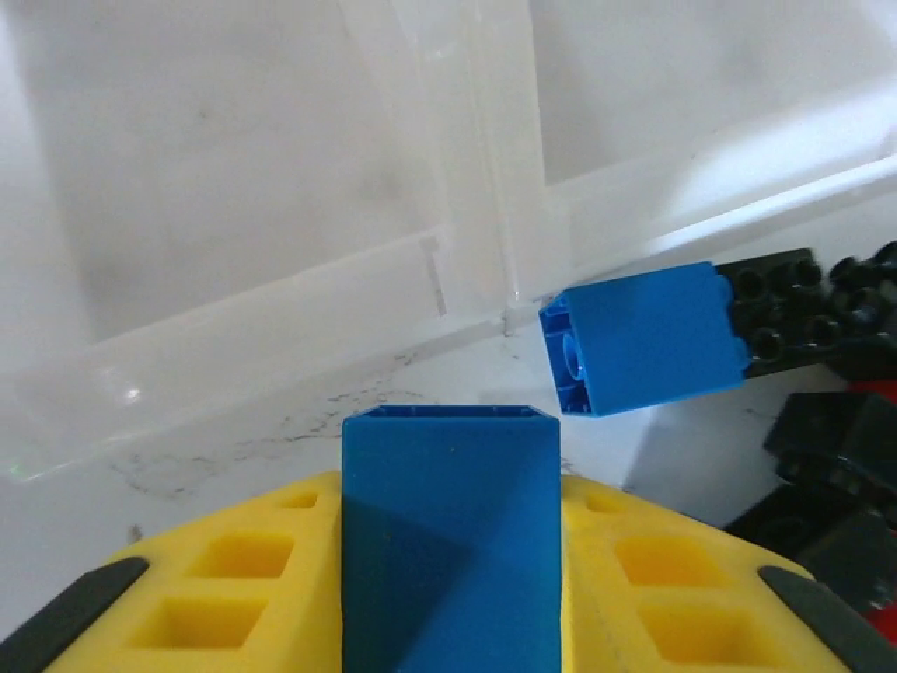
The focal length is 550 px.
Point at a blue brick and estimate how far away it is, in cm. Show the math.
Location: (449, 478)
Endpoints: (344, 539), (559, 539)
Apparent size = 559 − 344 = 215 px
Real size ≈ 2.8 cm
Depth = focal length × real size ÷ apparent size = 550 × 2.8 ÷ 215 = 7.2 cm
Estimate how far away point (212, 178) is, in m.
0.163
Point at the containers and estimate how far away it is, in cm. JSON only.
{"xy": [266, 330], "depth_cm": 16.0}
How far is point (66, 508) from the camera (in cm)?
15.1
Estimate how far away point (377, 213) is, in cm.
16.4
